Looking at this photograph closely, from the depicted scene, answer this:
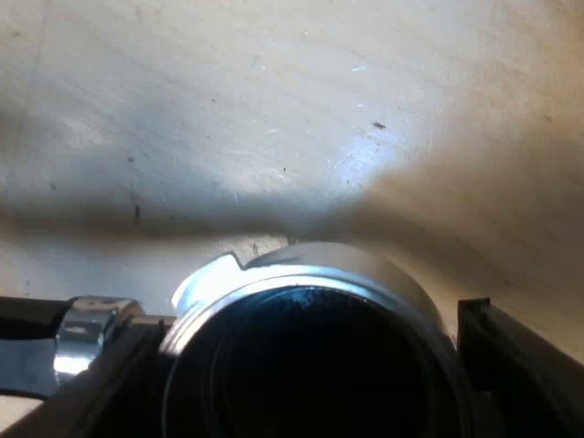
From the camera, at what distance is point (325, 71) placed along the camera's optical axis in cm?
21.1

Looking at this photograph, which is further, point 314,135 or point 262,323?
point 314,135

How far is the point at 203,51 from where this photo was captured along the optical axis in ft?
0.728

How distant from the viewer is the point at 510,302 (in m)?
0.207

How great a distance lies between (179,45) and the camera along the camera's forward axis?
224 millimetres

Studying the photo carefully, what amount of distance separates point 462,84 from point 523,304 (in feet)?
0.271

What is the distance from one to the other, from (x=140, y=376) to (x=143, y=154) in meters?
0.156

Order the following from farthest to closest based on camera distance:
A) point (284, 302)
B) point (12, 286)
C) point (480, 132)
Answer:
point (12, 286)
point (480, 132)
point (284, 302)

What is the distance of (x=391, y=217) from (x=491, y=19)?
76 millimetres

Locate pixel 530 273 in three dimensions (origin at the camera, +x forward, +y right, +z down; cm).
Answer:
(20.4, 8.6, 2.0)

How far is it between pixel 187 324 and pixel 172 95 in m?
0.148

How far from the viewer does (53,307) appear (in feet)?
0.433

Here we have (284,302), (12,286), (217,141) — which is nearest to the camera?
(284,302)

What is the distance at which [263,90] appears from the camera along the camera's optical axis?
218 mm

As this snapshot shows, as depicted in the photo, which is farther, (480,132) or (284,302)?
(480,132)

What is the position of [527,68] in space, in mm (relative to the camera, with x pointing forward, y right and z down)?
(193, 80, -51)

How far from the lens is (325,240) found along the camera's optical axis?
22.2 cm

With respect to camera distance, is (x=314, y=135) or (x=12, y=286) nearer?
(x=314, y=135)

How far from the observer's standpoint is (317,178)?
8.61 inches

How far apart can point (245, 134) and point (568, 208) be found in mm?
121

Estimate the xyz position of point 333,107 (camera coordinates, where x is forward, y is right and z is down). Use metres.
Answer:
(0.212, 0.015, -0.042)

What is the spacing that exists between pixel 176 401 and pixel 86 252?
0.161 m

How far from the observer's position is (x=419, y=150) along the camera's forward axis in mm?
207
